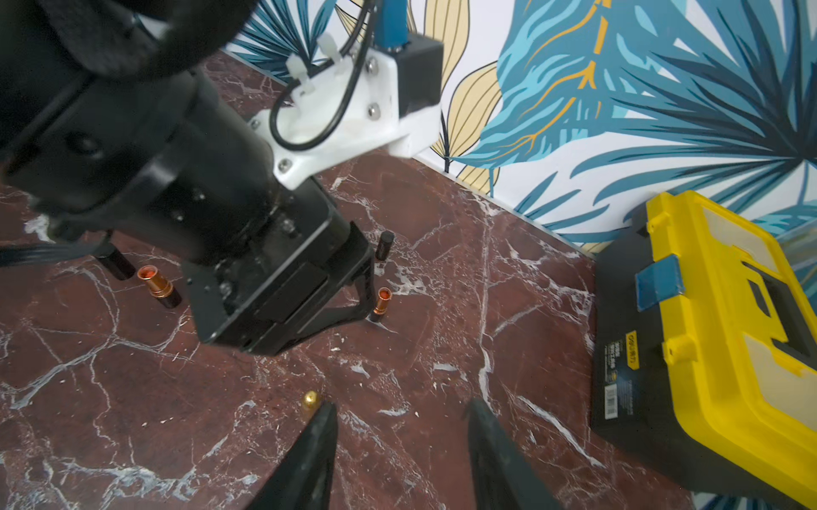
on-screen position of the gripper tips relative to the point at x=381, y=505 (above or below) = above
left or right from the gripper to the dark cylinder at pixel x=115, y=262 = left
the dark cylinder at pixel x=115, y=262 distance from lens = 32.3 cm
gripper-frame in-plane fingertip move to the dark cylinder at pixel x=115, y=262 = left by 32.5 cm, down by 6.7 cm
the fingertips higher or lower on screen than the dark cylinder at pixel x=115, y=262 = lower
